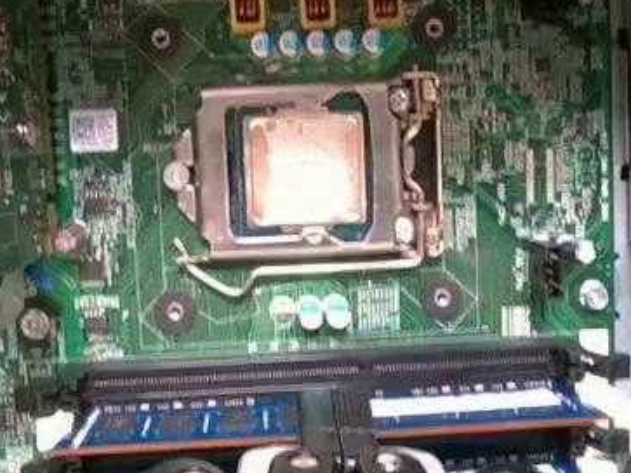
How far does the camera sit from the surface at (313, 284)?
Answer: 0.193 meters
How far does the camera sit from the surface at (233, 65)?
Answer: 0.184 meters
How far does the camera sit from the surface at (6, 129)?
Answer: 0.150 meters
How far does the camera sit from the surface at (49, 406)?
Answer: 0.174 meters
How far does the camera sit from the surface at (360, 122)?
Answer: 0.186 meters
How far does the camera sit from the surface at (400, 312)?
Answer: 0.197 meters
